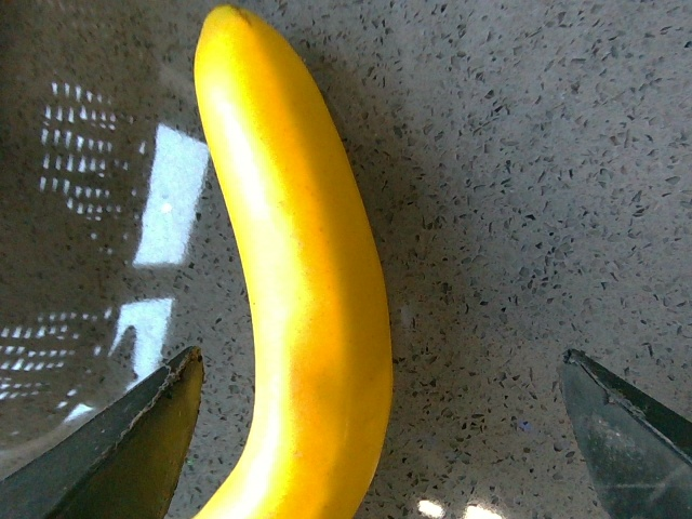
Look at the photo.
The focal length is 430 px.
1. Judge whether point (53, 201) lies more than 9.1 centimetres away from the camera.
Yep.
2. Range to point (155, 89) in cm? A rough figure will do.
16
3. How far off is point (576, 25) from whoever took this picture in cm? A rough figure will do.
13
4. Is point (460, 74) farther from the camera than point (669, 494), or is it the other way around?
point (460, 74)
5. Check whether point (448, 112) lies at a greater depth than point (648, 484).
Yep.
